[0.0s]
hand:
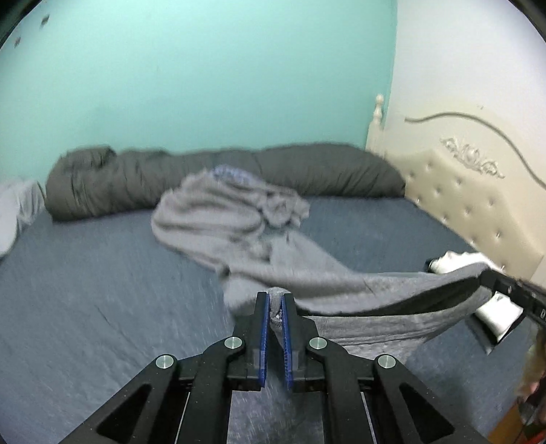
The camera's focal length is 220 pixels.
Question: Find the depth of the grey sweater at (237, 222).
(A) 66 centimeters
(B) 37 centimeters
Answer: (A)

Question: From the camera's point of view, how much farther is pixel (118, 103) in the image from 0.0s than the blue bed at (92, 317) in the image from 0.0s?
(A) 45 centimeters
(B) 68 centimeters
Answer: (A)

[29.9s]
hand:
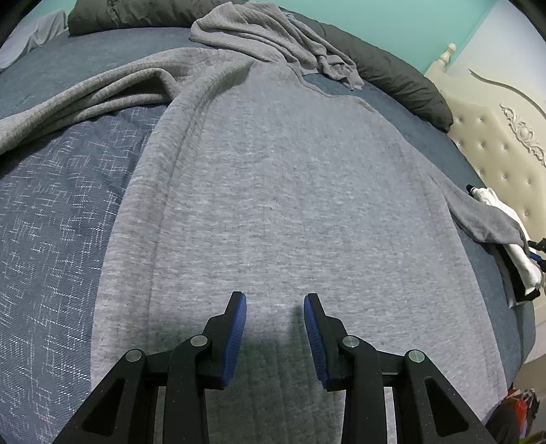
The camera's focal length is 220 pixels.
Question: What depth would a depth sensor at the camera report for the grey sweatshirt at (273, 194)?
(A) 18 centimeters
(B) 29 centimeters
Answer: (A)

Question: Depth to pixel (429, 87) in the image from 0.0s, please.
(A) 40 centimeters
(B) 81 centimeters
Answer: (B)

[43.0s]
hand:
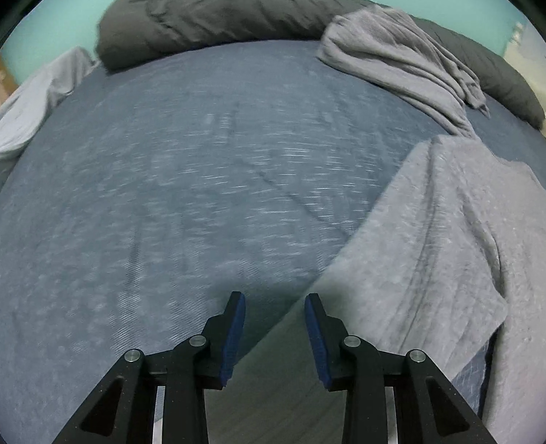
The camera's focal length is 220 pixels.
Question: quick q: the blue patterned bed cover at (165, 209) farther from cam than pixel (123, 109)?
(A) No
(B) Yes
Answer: (A)

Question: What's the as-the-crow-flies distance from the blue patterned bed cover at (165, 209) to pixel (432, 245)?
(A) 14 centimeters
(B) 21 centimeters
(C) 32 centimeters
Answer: (B)

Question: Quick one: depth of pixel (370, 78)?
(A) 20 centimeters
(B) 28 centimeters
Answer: (B)

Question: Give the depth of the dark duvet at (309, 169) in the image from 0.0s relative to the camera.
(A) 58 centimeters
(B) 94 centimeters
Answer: (B)

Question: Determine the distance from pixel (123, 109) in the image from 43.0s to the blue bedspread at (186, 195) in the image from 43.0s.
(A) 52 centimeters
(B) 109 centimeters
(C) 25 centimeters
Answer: (C)

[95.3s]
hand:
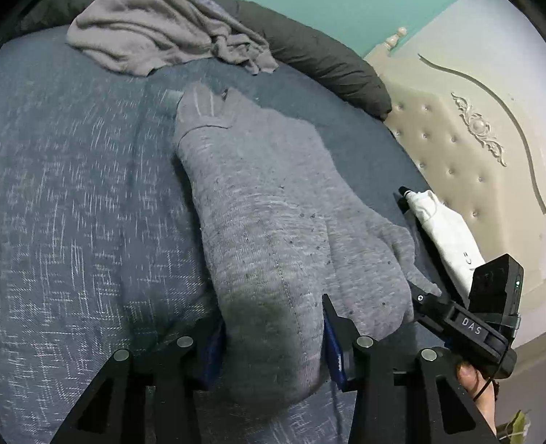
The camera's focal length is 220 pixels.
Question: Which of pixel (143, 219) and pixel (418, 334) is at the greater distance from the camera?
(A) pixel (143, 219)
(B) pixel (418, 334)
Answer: (B)

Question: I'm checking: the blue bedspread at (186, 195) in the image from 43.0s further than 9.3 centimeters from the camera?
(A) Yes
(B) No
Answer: (A)

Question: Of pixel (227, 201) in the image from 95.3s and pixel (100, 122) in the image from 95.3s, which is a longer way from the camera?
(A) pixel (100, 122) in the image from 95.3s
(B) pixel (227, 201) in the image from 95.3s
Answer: (A)

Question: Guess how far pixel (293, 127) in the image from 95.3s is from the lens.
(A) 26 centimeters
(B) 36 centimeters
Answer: (A)

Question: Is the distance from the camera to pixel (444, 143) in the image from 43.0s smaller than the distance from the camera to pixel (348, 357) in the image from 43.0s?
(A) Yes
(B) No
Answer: (B)

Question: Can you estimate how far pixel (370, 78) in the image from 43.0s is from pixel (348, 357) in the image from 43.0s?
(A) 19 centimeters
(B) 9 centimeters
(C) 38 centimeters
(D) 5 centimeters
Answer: (C)

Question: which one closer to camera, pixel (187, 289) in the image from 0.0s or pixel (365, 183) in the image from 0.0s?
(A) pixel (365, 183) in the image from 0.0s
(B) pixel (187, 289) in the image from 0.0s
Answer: (B)

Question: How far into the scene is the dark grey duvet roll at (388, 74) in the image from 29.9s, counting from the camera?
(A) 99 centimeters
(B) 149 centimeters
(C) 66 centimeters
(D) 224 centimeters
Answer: (C)

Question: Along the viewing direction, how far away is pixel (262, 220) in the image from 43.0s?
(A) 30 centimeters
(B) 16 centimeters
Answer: (B)

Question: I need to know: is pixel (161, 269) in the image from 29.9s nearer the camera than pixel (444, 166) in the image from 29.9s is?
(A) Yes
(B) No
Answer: (A)

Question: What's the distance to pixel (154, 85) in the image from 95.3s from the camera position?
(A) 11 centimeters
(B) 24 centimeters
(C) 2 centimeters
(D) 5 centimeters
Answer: (B)

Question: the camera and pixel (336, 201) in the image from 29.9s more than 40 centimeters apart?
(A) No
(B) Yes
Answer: (A)

